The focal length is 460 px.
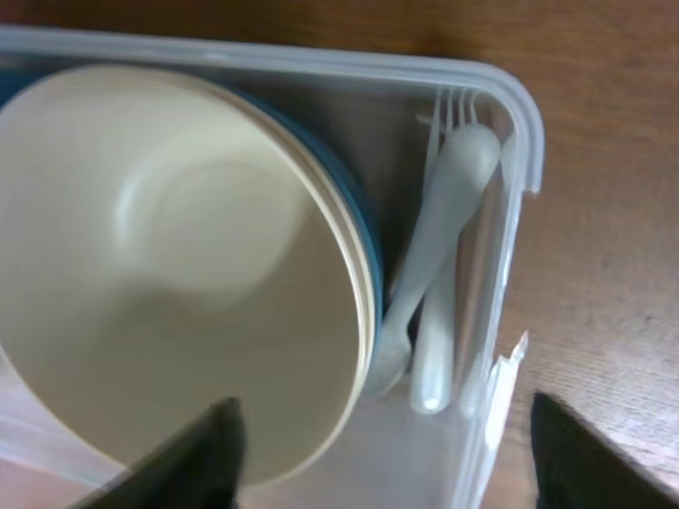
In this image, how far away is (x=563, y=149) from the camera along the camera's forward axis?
0.20 m

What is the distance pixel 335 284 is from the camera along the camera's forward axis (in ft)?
0.73

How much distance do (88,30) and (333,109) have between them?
0.14 meters

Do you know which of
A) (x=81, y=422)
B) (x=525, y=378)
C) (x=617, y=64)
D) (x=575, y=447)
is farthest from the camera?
(x=525, y=378)

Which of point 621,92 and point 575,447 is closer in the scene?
point 575,447

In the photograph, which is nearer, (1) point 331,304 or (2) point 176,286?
(1) point 331,304

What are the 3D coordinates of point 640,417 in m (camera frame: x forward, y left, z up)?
(0.224, -0.155, -0.084)

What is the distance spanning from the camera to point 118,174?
0.710 ft

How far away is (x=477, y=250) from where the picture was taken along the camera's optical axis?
0.22 meters

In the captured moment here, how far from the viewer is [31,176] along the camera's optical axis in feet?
0.64

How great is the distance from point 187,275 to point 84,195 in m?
0.06

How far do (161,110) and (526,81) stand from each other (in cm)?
15.1

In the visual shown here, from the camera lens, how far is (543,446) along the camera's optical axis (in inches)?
3.19

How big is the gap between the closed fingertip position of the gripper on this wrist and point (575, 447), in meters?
0.04

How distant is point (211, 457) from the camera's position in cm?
7.6

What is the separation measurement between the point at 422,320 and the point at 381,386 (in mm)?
55

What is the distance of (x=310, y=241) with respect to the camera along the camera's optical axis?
22.1 cm

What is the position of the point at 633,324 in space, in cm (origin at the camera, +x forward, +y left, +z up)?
(21.0, -14.2, -3.4)

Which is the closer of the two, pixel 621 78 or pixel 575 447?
pixel 575 447

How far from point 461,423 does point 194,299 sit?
16.5 cm

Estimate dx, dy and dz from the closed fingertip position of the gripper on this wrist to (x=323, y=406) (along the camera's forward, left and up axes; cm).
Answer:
(10.4, 1.4, -3.1)

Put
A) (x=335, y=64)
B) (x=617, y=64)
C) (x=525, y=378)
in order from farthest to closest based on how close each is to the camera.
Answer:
(x=525, y=378), (x=617, y=64), (x=335, y=64)

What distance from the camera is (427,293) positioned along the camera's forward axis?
22.4 centimetres

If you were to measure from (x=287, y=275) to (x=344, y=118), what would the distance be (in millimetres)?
82

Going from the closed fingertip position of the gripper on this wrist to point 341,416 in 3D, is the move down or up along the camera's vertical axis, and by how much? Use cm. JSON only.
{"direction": "down", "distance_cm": 2.7}

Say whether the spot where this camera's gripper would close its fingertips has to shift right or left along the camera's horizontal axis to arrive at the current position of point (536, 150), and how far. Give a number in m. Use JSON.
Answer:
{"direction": "right", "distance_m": 0.043}

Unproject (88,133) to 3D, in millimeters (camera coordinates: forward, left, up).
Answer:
(190, 100, 48)
